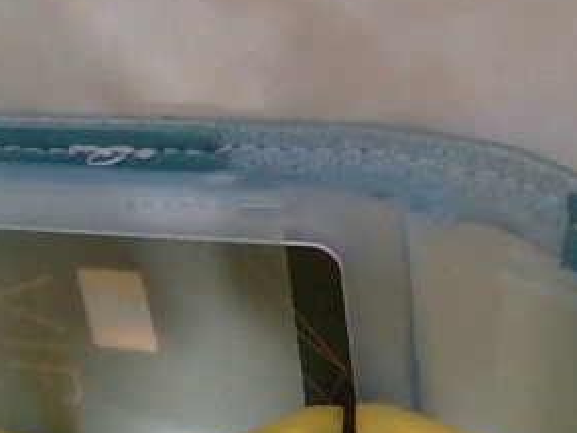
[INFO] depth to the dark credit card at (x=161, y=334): 96 mm.
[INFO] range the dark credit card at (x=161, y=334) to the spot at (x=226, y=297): 11 mm.
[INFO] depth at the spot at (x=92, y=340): 100 mm.
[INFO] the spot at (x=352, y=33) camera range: 81 mm.
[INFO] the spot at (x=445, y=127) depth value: 82 mm.
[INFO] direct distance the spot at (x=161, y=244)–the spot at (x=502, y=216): 38 mm.
